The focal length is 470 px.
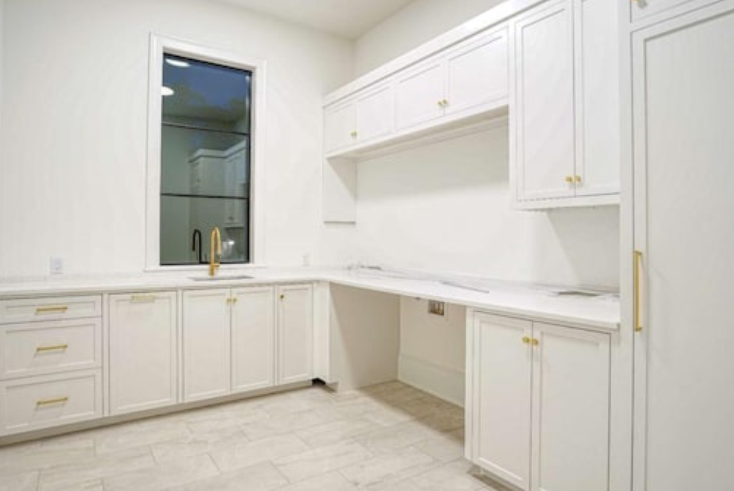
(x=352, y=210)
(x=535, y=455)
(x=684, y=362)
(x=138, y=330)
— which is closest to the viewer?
(x=684, y=362)

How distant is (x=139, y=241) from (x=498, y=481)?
281 cm

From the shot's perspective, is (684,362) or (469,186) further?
(469,186)

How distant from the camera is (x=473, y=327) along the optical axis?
2.33 meters

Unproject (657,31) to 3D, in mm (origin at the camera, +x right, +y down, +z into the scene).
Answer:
(1015, -753, 1660)

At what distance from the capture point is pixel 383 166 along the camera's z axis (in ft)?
13.4

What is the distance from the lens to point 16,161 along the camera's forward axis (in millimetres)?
2970

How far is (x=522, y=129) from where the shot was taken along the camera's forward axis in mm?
2478

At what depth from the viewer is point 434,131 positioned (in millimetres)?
3247

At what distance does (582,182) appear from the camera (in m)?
2.24

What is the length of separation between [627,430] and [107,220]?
10.8ft

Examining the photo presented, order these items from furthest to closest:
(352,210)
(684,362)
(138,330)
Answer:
(352,210), (138,330), (684,362)

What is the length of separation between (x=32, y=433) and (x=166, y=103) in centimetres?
243

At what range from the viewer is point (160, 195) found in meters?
3.57

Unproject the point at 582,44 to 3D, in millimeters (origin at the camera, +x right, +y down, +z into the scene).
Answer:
(1006, -942, 2204)

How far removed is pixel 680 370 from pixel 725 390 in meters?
0.13

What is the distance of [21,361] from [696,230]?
328cm

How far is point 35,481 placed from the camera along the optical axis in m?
2.23

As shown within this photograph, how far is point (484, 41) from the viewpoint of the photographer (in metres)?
2.68

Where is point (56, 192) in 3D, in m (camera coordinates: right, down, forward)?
(-2.12, -0.36, 3.10)

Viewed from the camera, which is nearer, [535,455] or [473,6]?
[535,455]

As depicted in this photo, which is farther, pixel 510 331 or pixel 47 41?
pixel 47 41

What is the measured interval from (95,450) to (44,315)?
0.82 m
